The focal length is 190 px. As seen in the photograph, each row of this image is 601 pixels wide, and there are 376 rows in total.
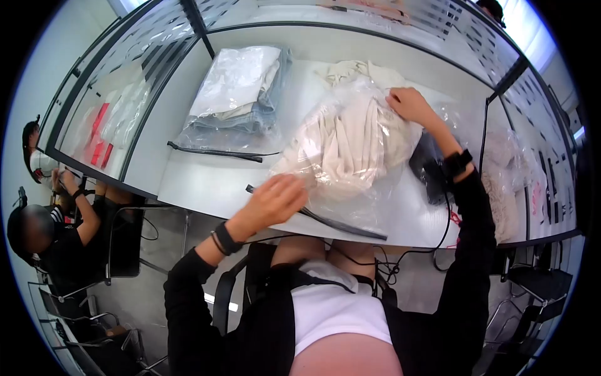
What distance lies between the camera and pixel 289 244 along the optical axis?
1.892 feet

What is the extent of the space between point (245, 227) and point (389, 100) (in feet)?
1.180

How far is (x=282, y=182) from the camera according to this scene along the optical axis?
29.5 cm

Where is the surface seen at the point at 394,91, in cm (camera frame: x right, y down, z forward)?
(19.3, -18.5, 30.6)

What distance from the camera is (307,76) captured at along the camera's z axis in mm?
478

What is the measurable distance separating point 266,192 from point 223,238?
0.115 m

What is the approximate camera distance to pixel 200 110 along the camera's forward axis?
1.202ft

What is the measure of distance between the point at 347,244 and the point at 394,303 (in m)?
0.247

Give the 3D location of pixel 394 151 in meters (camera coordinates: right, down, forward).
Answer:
(0.187, -0.065, 0.326)

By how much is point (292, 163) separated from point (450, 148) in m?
0.281

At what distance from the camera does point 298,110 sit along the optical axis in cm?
44.4

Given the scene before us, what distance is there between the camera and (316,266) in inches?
18.26

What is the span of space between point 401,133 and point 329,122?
0.465ft

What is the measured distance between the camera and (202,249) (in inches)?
11.57

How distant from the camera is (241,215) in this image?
0.300m

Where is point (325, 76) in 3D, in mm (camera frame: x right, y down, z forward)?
(80, -298, 458)

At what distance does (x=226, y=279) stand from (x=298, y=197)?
0.345 meters

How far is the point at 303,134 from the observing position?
338mm
